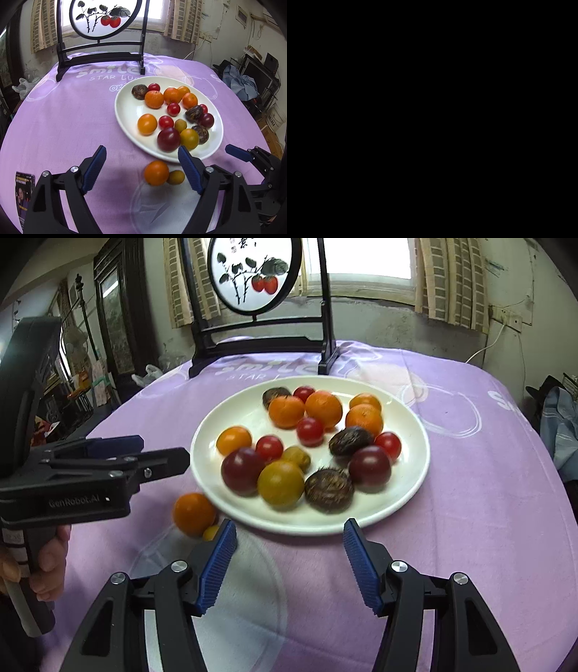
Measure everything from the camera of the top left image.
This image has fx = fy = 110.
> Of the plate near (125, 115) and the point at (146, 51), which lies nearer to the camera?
The plate near (125, 115).
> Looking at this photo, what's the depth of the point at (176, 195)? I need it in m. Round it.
Around 0.14 metres.
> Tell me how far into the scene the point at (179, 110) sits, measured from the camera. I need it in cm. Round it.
Around 24 centimetres.
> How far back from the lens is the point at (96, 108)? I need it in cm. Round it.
Around 25 centimetres.
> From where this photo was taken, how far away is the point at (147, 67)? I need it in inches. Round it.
Around 16 inches.
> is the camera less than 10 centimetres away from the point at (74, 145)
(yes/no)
No.
